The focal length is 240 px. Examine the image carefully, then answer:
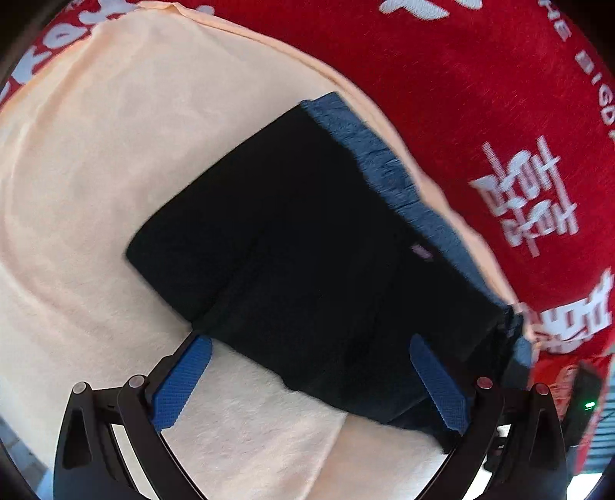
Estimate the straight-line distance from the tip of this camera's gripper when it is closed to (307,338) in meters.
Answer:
0.012

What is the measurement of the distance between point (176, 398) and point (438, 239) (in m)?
0.204

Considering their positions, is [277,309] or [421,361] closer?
[421,361]

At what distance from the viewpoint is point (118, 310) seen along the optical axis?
0.300 ft

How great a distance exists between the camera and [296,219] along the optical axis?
12.7cm

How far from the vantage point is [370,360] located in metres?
0.135

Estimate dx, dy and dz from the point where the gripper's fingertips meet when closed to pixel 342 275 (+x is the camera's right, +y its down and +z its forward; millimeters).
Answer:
(21, -24, 4)

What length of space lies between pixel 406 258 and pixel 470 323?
0.351 ft

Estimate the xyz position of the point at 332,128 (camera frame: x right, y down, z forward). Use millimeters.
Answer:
(18, -84, 136)

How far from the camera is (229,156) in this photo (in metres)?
0.117

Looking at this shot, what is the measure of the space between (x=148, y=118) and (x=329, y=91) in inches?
6.16

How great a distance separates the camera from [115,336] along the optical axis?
88mm

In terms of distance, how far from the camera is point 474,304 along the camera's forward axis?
18.4cm

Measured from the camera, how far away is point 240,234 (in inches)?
4.52

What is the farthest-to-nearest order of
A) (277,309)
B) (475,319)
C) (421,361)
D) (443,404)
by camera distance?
(475,319)
(277,309)
(421,361)
(443,404)

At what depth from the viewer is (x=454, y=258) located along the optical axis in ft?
0.594

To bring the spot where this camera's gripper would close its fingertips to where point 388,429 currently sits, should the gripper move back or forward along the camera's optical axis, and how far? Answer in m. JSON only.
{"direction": "forward", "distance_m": 0.038}

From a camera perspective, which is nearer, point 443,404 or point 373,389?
point 443,404

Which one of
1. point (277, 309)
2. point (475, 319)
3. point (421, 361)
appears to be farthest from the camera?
point (475, 319)

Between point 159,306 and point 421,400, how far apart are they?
19.7 cm

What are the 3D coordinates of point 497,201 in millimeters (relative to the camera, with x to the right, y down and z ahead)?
(228, -66, 203)

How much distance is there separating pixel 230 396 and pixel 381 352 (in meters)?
0.098

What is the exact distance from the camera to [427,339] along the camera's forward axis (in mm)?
87

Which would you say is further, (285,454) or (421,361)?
(285,454)

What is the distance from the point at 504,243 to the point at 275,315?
0.326 meters

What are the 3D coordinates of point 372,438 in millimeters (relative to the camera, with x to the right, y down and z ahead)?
(61, 167, 162)

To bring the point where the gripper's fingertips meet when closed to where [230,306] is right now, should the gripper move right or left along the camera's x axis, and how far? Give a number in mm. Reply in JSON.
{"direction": "left", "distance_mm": 37}
